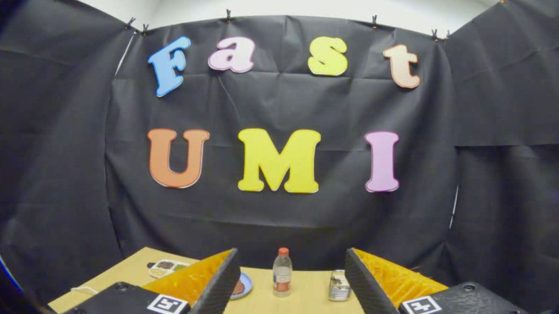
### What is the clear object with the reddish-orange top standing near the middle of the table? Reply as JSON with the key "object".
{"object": "bottle"}

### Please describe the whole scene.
A gripper with orange-lined fingers reaches towards a light wood-coloured table that holds a capped bottle and a few other small items. Behind the table hangs a black cloth held up by clips, with large colourful letters spelling "Fast UMI" across it.

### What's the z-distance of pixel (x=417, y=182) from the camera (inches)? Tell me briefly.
About 36in from the camera.

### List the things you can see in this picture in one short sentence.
There are colourful letters on a black cloth, a table with a bottle and a few small items on it, and two gripper fingers with black-and-white markers.

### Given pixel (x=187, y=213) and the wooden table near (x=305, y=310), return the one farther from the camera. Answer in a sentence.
Pixel (x=187, y=213) is more distant.

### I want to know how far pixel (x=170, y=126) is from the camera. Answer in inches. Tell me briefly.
Maybe 39in.

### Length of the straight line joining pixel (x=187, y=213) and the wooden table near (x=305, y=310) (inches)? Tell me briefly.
Approximately 27in.

